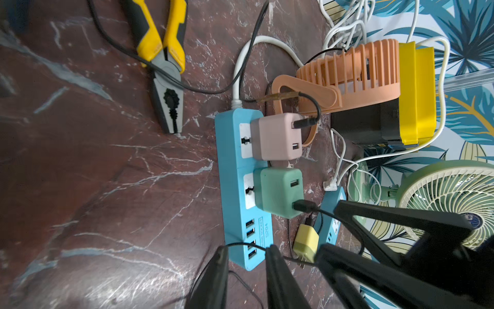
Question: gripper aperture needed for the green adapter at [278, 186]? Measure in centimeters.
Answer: My estimate is 4.9 cm.

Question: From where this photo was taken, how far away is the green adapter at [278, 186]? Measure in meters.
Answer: 0.158 m.

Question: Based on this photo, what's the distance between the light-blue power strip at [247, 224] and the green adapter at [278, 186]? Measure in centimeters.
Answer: That's roughly 5.8 cm.

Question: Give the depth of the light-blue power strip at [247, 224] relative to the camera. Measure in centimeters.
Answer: The camera is 18.4 cm from the light-blue power strip at [247, 224].

